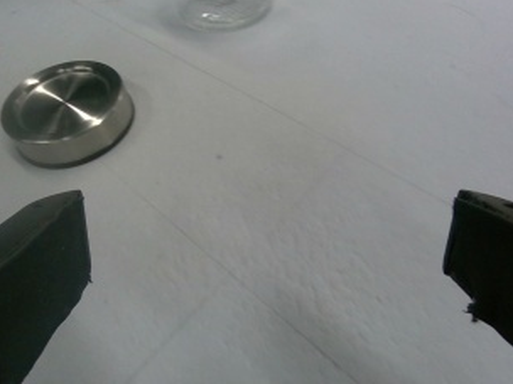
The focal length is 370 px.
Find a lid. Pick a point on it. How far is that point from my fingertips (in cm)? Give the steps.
Where the fingertips would meet: pixel (261, 202), depth ≈ 11.2 cm
Lid: pixel (68, 112), depth ≈ 20.9 cm
Ahead = object depth - fingertip depth = 20.9 - 11.2 = 9.7 cm
Right of the fingertips ≈ -10.2 cm
Down from the fingertips ≈ -4.6 cm
Straight-line distance = √(ahead² + right² + down²) = √(9.7² + (-10.2)² + (-4.6)²) = 14.8 cm
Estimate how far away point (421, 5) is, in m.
0.273
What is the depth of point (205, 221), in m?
0.180
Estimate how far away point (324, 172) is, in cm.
19.1
